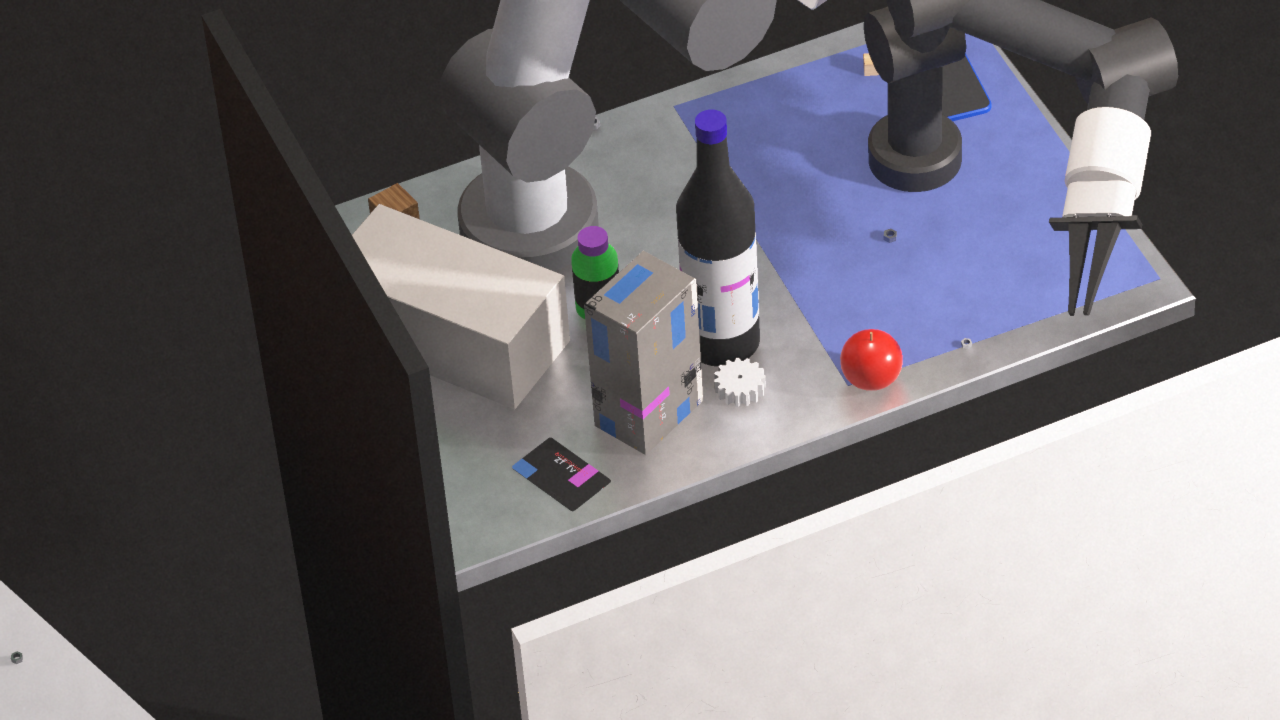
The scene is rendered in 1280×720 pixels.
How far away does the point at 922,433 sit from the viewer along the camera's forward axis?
514.6cm

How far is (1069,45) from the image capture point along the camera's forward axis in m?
4.01

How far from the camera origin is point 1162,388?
12.407 ft

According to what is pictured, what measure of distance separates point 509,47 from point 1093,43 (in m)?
0.57

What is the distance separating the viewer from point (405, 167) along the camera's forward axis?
5524mm

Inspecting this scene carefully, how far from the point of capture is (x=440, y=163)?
18.130 ft

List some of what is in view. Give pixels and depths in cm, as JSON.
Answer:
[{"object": "bottle", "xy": [719, 247], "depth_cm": 394.2}, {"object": "card", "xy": [561, 474], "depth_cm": 397.6}]

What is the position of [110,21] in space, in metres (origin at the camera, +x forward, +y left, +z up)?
(5.757, 0.745, 0.476)

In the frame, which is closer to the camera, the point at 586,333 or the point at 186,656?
the point at 586,333

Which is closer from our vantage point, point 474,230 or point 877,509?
point 877,509

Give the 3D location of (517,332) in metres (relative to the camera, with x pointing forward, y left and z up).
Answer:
(3.981, 0.119, 0.027)

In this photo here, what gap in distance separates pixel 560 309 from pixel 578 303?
2.39 inches

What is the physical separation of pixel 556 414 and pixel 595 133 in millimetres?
400

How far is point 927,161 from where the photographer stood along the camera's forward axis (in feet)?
13.78

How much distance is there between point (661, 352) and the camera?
3.92 metres

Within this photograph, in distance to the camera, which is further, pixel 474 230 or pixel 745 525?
pixel 745 525

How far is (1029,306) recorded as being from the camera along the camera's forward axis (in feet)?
13.45

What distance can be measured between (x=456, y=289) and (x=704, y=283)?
0.25 meters
